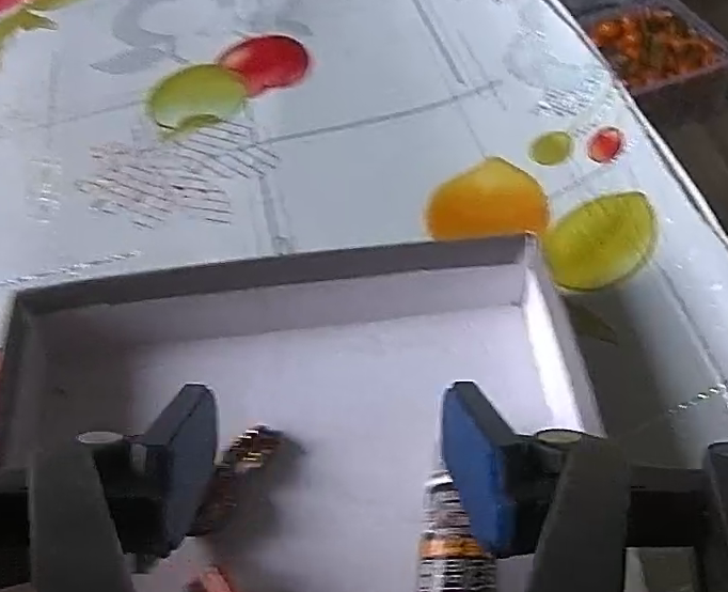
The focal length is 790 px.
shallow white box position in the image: (551, 333)
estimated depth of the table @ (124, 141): 382mm.
